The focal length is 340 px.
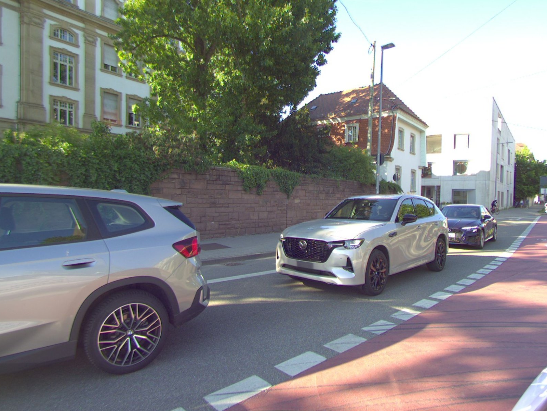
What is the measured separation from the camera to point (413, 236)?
651cm

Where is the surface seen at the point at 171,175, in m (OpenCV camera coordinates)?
(-3.18, -0.91, 10.64)

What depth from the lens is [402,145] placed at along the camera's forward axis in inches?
1093

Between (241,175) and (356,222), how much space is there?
7.20 m

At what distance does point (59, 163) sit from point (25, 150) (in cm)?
75

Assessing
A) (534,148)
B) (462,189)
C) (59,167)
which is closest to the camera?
(59,167)

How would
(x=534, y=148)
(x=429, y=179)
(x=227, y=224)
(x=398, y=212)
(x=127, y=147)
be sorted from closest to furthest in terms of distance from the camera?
1. (x=398, y=212)
2. (x=127, y=147)
3. (x=227, y=224)
4. (x=429, y=179)
5. (x=534, y=148)

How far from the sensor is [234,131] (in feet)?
48.6

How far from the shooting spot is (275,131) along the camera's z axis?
15249 millimetres

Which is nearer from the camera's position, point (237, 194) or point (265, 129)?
point (237, 194)

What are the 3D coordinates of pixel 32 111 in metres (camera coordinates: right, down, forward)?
(-17.92, -6.75, 25.64)

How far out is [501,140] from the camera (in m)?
46.1

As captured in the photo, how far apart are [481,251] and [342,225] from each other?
681cm

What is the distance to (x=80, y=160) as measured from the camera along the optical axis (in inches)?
352

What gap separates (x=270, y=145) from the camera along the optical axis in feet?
59.2

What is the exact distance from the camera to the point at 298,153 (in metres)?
18.2

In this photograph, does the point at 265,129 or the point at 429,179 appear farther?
the point at 429,179

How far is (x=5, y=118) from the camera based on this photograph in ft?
82.0

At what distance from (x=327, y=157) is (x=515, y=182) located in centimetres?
5895

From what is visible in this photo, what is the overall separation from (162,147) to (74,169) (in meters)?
2.51

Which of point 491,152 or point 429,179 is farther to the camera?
point 429,179

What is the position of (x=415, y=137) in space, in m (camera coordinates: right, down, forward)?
(12.79, -5.83, 30.11)

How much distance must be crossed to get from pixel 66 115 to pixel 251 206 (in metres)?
22.7
